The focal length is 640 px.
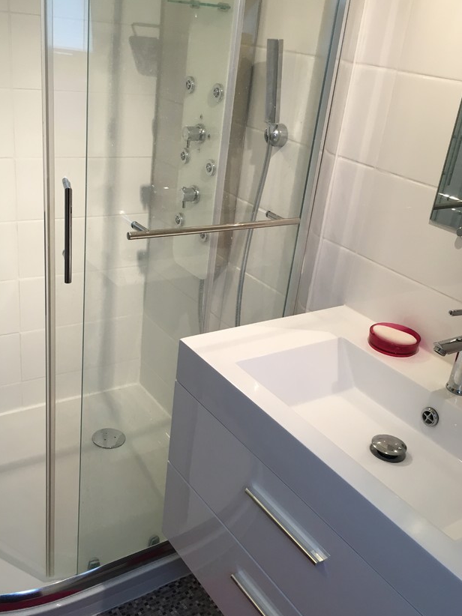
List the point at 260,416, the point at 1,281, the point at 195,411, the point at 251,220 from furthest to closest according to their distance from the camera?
the point at 1,281 → the point at 251,220 → the point at 195,411 → the point at 260,416

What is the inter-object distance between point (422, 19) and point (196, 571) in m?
1.29

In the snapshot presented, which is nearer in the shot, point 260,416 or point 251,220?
point 260,416

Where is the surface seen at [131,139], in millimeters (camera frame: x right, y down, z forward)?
(-216, -367, 1392)

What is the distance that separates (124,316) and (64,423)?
301 mm

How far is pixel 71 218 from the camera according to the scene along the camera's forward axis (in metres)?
1.31

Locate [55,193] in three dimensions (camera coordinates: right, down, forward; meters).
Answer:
(-0.36, -0.24, 1.32)

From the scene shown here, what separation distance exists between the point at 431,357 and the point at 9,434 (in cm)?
152

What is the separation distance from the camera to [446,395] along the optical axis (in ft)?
4.06

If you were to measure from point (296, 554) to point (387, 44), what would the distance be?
1.06m

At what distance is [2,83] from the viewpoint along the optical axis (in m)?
1.85

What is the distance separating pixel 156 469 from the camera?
1.70m

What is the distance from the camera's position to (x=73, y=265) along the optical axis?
4.57ft

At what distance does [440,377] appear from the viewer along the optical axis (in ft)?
4.28

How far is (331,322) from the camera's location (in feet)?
4.93

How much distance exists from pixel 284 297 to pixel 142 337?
1.34ft

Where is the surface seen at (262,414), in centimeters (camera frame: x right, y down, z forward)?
(6, 19, 114)

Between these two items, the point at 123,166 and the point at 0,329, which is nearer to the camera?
the point at 123,166

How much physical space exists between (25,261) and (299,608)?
1.45 meters

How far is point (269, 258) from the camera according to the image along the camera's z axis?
1.69 m

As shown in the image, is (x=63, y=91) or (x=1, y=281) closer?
(x=63, y=91)

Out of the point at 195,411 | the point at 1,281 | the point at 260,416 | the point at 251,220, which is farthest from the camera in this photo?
the point at 1,281

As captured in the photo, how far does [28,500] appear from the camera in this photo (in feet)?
6.40
